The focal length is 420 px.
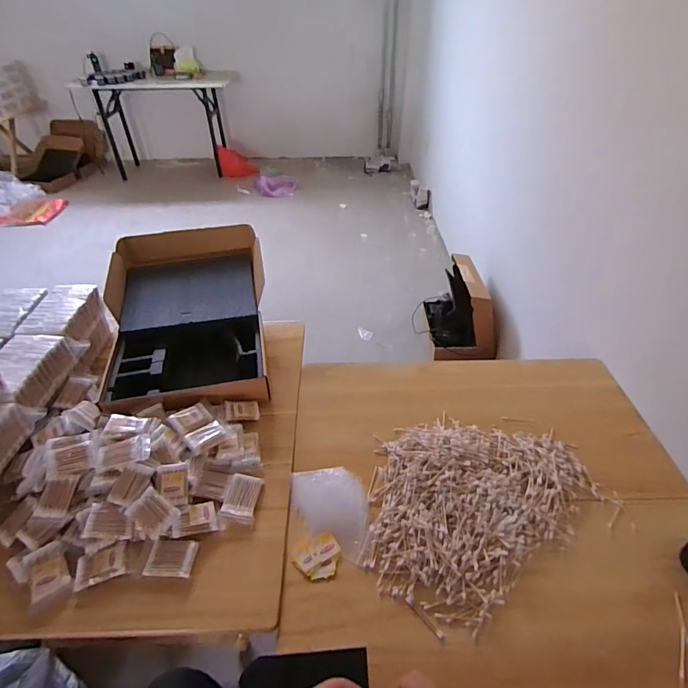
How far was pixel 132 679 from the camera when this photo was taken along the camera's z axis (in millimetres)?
1002

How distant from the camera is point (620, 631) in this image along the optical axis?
658 millimetres

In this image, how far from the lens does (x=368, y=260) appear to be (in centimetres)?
285.9

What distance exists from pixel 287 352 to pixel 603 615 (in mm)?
850

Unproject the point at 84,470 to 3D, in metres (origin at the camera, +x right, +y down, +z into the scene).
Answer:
(-0.484, 0.236, 0.788)

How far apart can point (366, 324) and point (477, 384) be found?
108.2cm

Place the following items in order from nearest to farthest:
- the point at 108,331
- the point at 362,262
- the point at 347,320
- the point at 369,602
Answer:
the point at 369,602
the point at 108,331
the point at 347,320
the point at 362,262

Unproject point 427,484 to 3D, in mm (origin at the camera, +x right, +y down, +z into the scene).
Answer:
(161, 272, 820)

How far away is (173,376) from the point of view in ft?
3.648

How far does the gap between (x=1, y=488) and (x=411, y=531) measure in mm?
761

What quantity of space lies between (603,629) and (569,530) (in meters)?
0.157

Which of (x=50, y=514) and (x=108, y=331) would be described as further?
(x=108, y=331)

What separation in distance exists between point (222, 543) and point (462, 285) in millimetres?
1486

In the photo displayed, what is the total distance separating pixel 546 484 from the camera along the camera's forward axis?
0.825 metres

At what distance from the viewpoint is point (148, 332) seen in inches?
42.42

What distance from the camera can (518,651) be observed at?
2.121 ft

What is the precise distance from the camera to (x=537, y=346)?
158.4 centimetres

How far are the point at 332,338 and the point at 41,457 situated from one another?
137.0 cm

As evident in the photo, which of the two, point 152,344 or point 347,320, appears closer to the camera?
point 152,344

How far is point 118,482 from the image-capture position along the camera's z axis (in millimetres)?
778

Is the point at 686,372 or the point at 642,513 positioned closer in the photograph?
the point at 642,513

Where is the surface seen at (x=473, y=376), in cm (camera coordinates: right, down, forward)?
(35.0, 8.9, 114.0)

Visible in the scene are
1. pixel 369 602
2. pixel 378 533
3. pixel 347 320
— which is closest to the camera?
pixel 369 602
